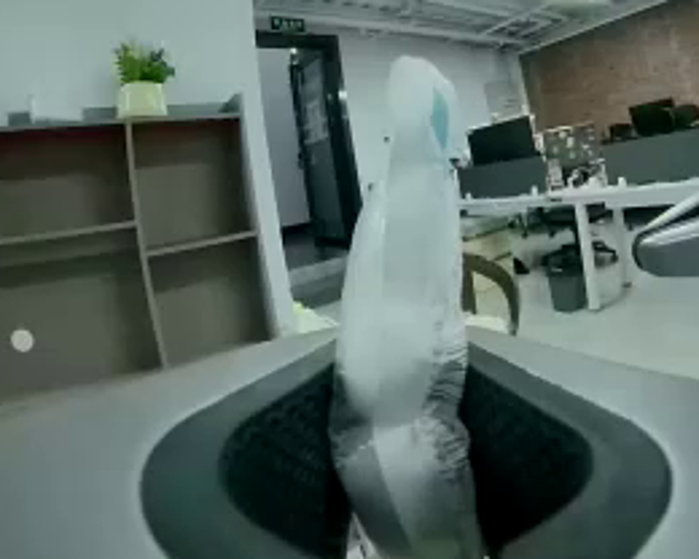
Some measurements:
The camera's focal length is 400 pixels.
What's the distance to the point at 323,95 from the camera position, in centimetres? roughly 403.4 cm
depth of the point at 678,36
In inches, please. roughly 127.9 in
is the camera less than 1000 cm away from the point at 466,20 yes
